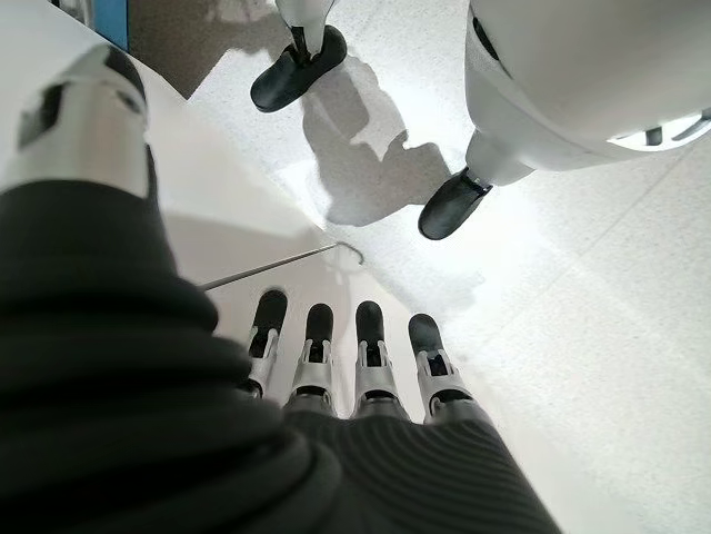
pixel (x=234, y=104) depth value (centimetres): 60
pixel (x=389, y=57) depth value (centimetres): 58
pixel (x=677, y=255) depth value (centimetres): 55
pixel (x=428, y=274) depth value (centimetres): 59
pixel (x=266, y=181) depth value (centimetres): 48
pixel (x=196, y=170) depth value (centimetres): 28
pixel (x=238, y=117) range from camera (centimetres): 60
